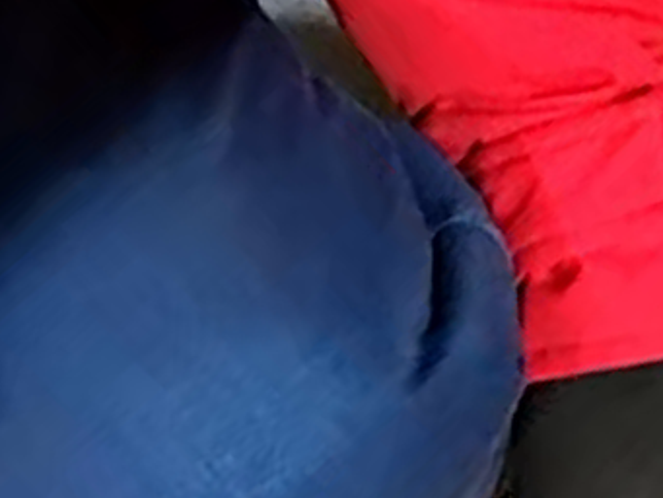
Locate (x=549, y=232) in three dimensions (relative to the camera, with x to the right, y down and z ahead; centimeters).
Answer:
(5.4, -0.4, 33.9)

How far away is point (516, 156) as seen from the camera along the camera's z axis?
0.347 m

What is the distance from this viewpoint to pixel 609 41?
33.7 cm

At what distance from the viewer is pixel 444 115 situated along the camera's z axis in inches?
14.41

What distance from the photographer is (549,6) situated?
34.0 centimetres

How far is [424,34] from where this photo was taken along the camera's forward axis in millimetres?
353

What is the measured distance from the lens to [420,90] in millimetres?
369

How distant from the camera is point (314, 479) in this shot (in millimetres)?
278

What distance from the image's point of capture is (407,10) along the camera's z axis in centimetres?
35.2

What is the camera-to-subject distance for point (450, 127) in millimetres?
367
